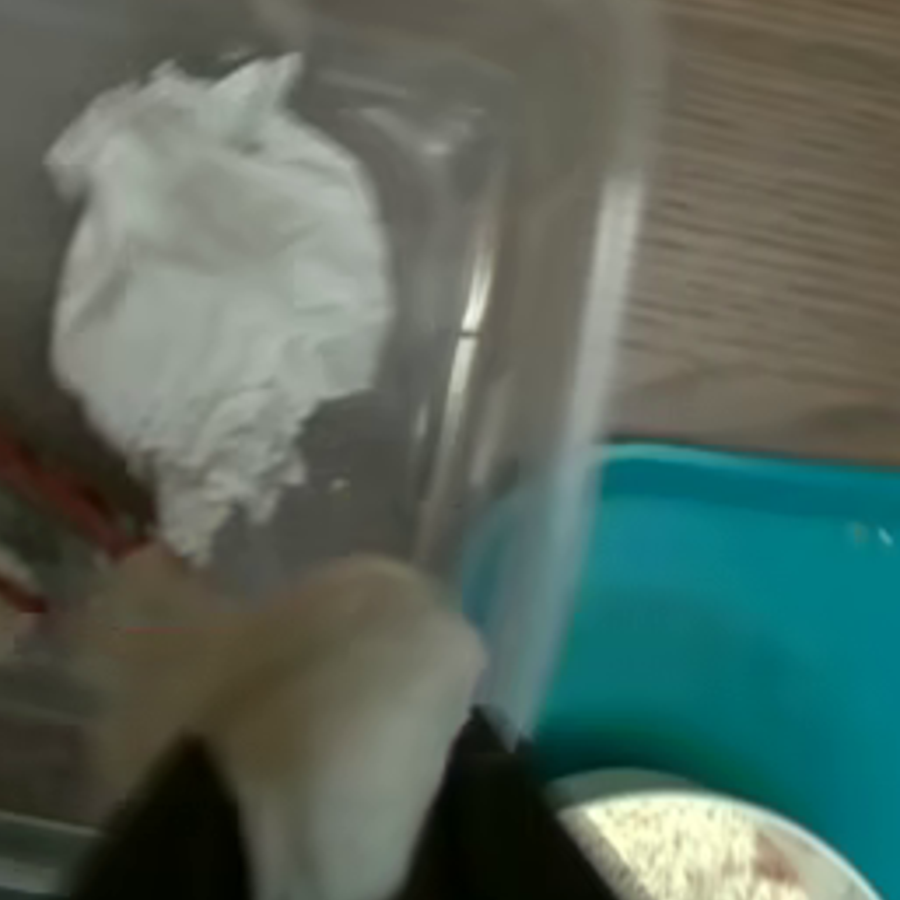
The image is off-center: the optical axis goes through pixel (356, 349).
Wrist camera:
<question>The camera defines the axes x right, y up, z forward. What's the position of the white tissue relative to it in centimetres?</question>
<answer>(-3.1, 1.1, 25.8)</answer>
